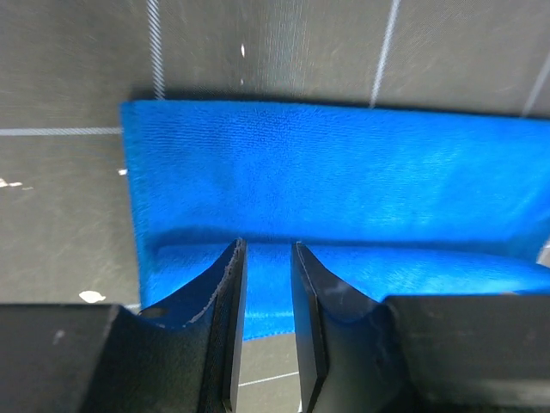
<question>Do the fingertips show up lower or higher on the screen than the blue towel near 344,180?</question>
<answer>lower</answer>
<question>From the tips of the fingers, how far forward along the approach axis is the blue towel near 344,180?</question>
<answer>1.6 in</answer>
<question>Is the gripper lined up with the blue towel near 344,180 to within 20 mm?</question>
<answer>no</answer>
